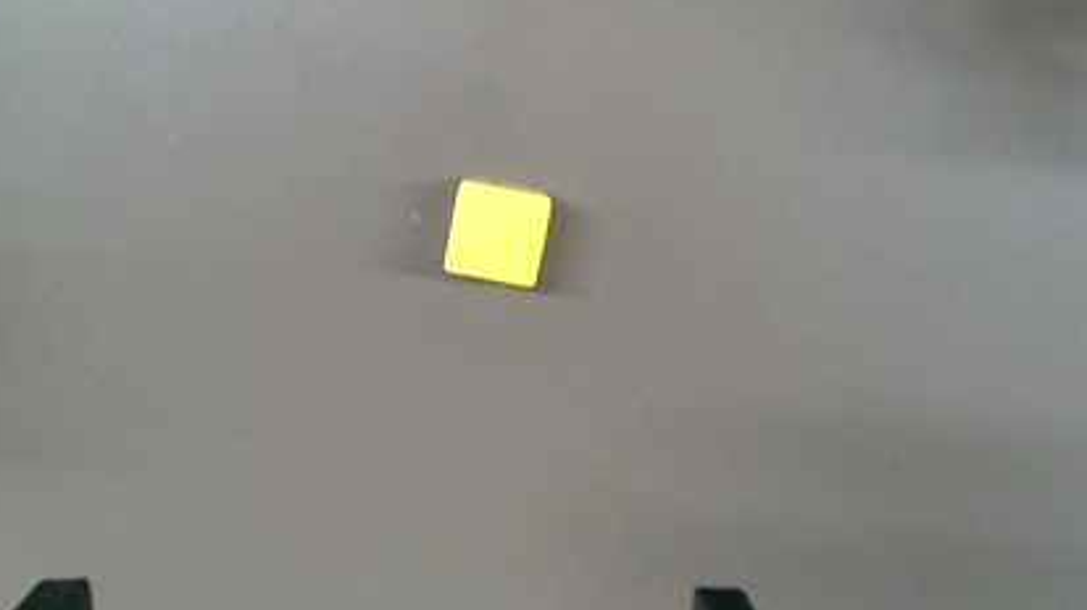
What does the yellow block seen at (x=501, y=219) measure across, in millimetres? Just the number.
50
